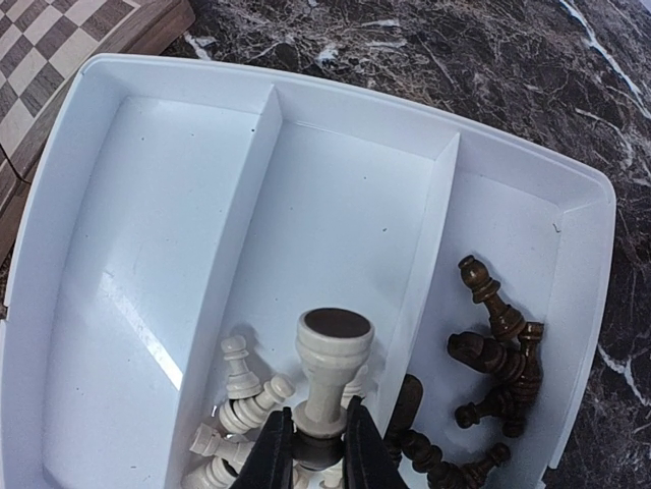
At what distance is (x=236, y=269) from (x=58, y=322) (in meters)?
0.114

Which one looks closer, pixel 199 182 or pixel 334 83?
pixel 334 83

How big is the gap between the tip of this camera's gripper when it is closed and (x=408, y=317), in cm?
6.2

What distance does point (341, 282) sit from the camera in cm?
15.6

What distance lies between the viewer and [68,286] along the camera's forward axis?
0.160 meters

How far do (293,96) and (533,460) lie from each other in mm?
197

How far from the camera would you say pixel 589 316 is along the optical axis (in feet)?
0.384

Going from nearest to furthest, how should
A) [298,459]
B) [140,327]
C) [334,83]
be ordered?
[298,459]
[334,83]
[140,327]

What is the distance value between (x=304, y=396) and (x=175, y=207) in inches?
4.32

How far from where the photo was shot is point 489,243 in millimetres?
155

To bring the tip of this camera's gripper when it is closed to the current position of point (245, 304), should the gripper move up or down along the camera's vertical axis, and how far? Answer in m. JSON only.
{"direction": "up", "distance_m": 0.025}

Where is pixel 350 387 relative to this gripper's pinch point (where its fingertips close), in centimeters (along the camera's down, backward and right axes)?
(0.7, -4.4, 1.4)

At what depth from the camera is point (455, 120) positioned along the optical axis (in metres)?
0.125

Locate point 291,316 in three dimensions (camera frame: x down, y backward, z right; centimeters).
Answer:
(3.2, -15.5, -1.1)

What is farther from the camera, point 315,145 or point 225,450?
point 315,145

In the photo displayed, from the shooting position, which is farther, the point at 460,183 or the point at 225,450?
the point at 460,183

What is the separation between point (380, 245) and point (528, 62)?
156 millimetres

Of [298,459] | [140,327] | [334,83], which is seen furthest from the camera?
[140,327]

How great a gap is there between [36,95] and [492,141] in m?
0.250

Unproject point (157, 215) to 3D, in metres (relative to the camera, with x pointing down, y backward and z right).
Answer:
(-0.015, -0.163, -0.080)

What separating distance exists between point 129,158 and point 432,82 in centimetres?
17.1

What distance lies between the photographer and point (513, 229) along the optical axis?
0.155 metres

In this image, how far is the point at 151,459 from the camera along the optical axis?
0.147 metres

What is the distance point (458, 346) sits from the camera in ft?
0.457

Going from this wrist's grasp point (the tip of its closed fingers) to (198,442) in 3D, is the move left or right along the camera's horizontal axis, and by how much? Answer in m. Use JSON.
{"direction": "left", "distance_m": 0.051}

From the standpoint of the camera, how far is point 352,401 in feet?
0.293

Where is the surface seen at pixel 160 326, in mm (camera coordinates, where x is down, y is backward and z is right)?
(40, -156, -76)
